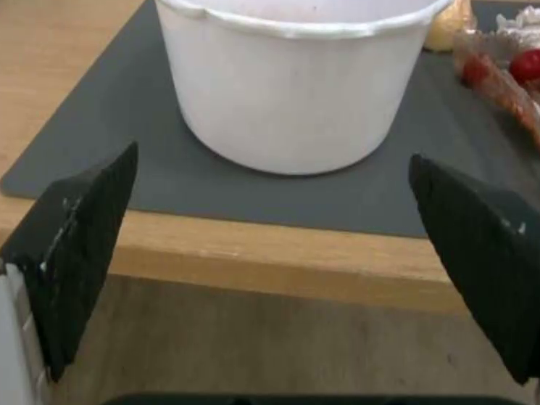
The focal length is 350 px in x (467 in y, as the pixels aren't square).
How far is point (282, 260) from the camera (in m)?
0.208
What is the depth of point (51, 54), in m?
0.384
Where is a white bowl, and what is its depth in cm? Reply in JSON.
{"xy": [260, 59], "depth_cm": 19.9}
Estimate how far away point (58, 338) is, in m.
0.079
